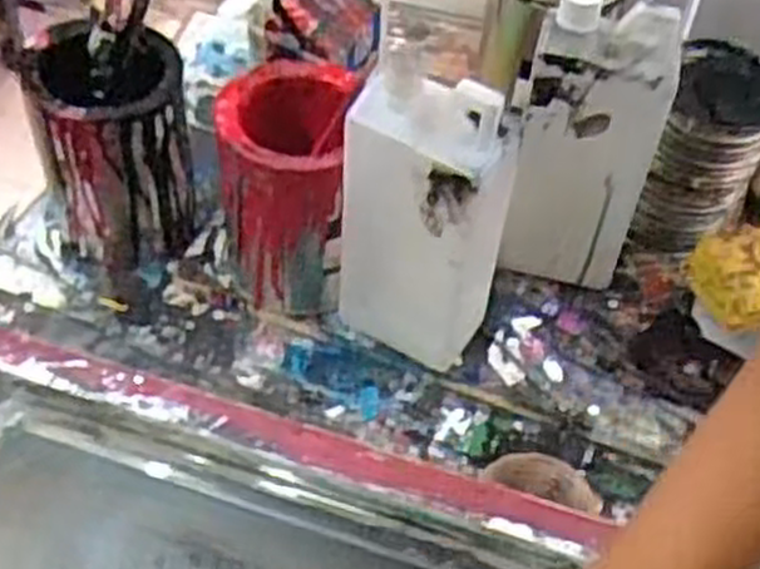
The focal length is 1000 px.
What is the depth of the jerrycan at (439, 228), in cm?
66.7
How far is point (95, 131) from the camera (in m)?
0.69
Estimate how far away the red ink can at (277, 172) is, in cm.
72.0
